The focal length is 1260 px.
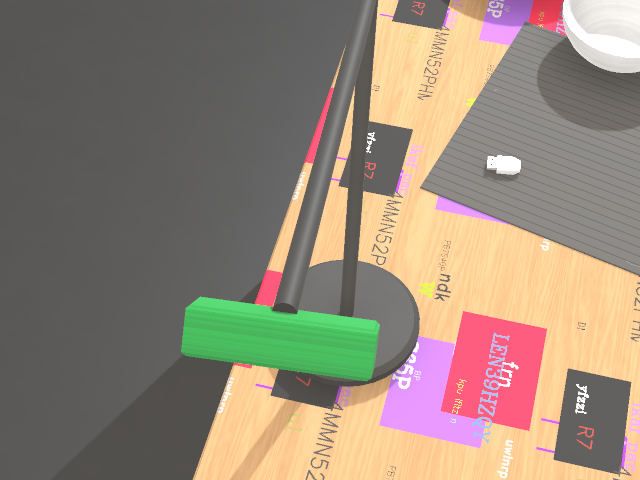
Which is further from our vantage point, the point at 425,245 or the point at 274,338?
the point at 425,245

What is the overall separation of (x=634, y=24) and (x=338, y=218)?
397 millimetres

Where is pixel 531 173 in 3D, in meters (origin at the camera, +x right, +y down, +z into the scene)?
(0.198, -0.062, 1.184)

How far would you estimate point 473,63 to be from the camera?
50.23 inches

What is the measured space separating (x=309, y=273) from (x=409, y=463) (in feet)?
0.627

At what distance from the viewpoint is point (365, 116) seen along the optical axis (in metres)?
0.924

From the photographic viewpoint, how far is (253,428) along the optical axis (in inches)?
39.99

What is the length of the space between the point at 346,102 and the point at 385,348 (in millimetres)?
351

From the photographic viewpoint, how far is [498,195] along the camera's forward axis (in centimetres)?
116.7

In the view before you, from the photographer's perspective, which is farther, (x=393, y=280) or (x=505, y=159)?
(x=505, y=159)

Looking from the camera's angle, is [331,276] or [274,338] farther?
[331,276]

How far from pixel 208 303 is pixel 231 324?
17 mm

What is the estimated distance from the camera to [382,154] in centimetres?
119.9

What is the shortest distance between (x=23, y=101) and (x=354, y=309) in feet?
4.112

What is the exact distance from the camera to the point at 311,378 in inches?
40.88

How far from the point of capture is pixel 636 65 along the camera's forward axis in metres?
1.222

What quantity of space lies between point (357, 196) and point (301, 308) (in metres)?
0.138

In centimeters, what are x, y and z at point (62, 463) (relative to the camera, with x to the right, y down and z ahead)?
(-35.4, 30.7, 173.7)

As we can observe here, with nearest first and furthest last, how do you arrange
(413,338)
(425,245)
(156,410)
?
1. (413,338)
2. (425,245)
3. (156,410)

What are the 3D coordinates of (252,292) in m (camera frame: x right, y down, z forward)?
(-0.102, 0.080, 1.917)

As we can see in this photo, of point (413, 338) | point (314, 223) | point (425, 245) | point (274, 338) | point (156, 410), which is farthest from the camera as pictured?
point (156, 410)

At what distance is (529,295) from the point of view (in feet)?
3.606

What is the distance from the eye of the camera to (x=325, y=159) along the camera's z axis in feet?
2.259
